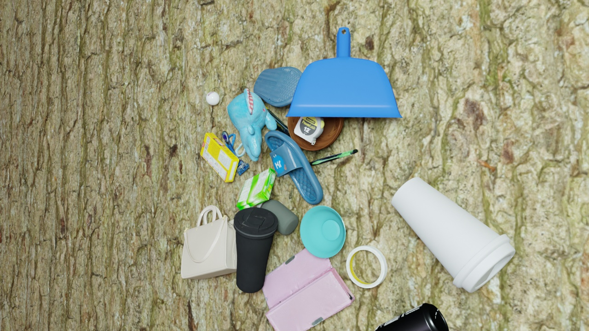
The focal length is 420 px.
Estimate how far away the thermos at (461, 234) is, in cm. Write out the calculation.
Edge pixels: (404, 183), (495, 274)
Actual size across the line of sight ≈ 25.2 cm
Size in the image = √((495 − 404)² + (274 − 183)²) = 129 px
Distance = focal length × actual size / size in the image = 420 × 25.2 / 129 = 82.0 cm
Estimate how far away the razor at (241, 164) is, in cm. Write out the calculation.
Edge pixels: (224, 131), (242, 174)
Actual size across the line of sight ≈ 13.0 cm
Size in the image = √((242 − 224)² + (174 − 131)²) = 47 px
Distance = focal length × actual size / size in the image = 420 × 13.0 / 47 = 116.2 cm
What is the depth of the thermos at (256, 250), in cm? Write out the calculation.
Edge pixels: (254, 207), (254, 292)
Actual size across the line of sight ≈ 21.2 cm
Size in the image = 292 − 207 = 85 px
Distance = focal length × actual size / size in the image = 420 × 21.2 / 85 = 104.8 cm
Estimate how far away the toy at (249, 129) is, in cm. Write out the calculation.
Edge pixels: (231, 101), (258, 158)
Actual size across the line of sight ≈ 16.4 cm
Size in the image = √((258 − 231)² + (158 − 101)²) = 63 px
Distance = focal length × actual size / size in the image = 420 × 16.4 / 63 = 109.3 cm
